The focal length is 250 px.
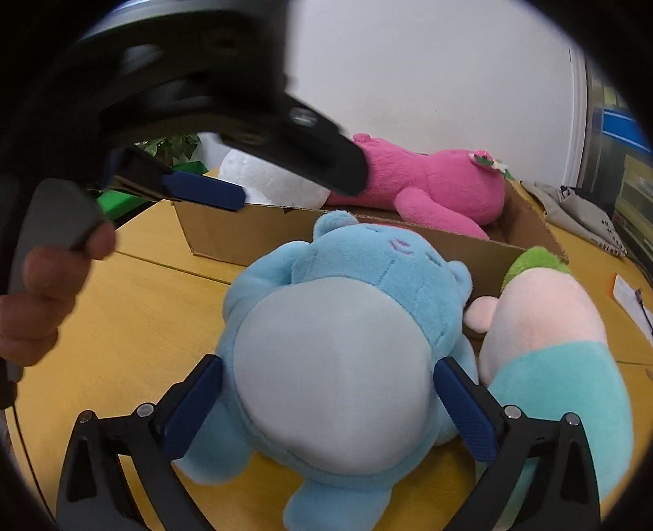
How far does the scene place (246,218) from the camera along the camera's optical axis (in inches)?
9.55

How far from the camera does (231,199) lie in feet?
0.503

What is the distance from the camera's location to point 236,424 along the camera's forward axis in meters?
0.095

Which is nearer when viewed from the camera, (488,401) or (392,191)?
(488,401)

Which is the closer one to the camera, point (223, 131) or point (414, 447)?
point (223, 131)

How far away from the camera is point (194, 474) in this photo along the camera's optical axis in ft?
0.268

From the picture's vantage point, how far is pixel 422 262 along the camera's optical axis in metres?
0.132

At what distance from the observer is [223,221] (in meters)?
0.256

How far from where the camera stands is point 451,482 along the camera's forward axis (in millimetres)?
109

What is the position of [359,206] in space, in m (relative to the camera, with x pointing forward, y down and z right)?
(0.395, -0.125, 0.050)

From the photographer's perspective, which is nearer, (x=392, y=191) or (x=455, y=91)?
(x=392, y=191)

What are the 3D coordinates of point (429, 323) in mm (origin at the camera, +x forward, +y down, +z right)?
(119, 21, 51)

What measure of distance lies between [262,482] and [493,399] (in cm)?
14.2

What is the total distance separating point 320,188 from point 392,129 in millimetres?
670

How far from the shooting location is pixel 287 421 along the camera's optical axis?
87 mm

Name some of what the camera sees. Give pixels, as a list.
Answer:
- teal outfit [551,352]

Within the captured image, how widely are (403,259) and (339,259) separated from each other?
0.113 feet

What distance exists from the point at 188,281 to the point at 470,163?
40.6cm
